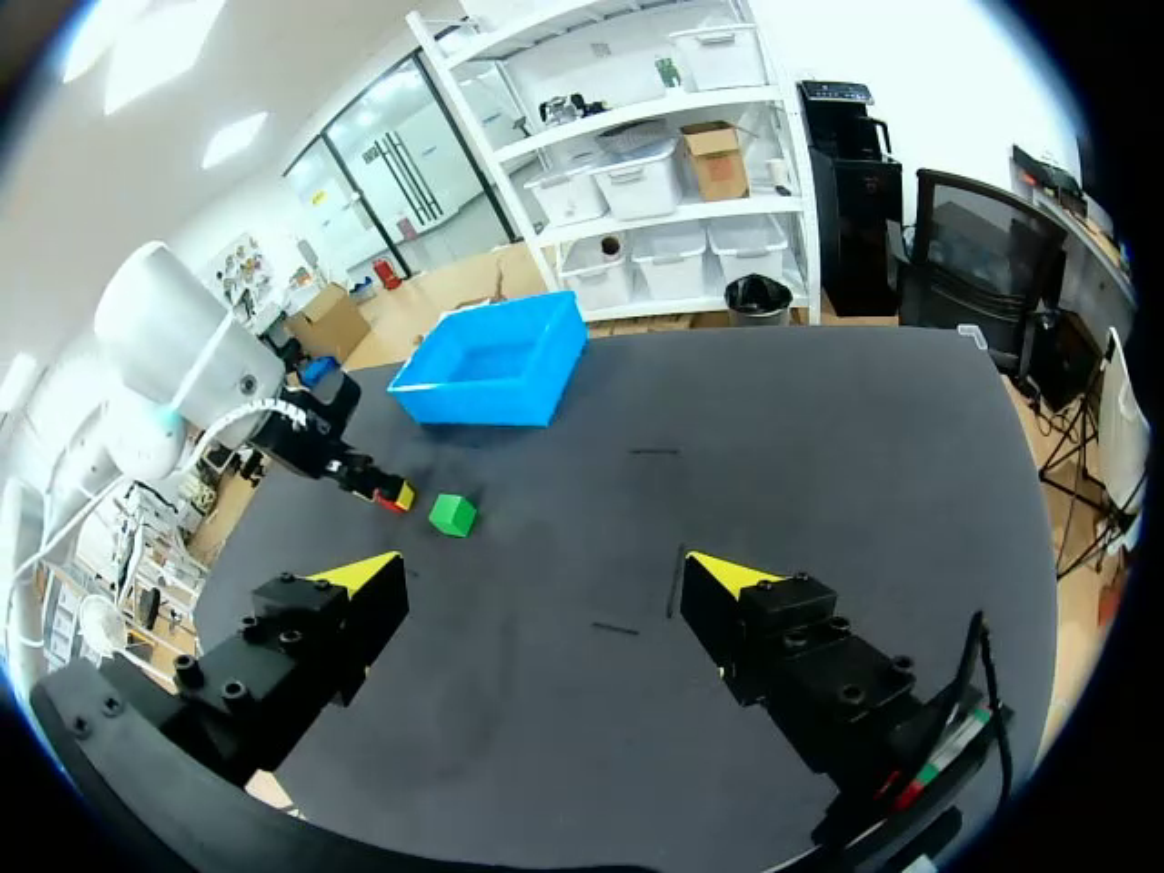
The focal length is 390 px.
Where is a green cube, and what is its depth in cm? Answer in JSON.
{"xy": [451, 519], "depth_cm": 34.1}
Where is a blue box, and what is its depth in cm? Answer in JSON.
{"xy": [493, 390], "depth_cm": 39.0}
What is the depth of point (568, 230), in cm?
137.2
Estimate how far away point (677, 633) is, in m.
0.23
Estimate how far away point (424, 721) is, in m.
0.23
